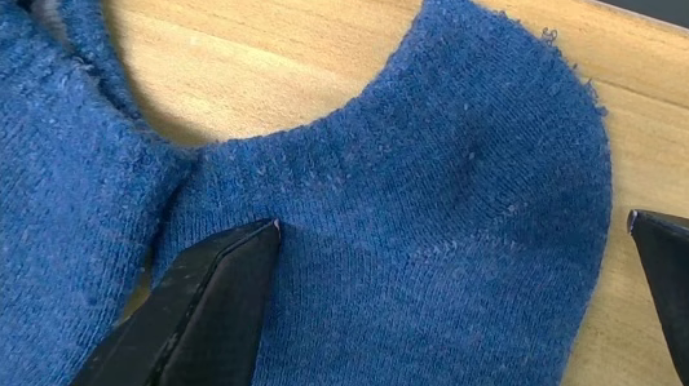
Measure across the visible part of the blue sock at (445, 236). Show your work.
Physical span ≈ 8.8 cm
Edge pixels: (162, 236), (605, 236)
Span in the image = 605 − 162 = 443 px
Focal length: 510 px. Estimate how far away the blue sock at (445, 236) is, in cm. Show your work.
Depth = focal length × physical span / span in the image = 510 × 8.8 / 443 = 10.1 cm
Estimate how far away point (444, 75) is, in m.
0.10
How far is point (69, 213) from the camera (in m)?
0.10
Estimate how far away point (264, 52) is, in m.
0.11
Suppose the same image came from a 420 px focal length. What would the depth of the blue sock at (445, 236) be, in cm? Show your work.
Depth = focal length × physical span / span in the image = 420 × 8.8 / 443 = 8.3 cm
